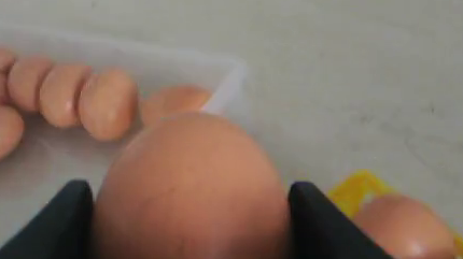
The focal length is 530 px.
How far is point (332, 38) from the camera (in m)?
0.409
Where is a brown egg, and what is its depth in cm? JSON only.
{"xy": [191, 245], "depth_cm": 9.5}
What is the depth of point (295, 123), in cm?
35.5
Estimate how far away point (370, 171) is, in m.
0.306
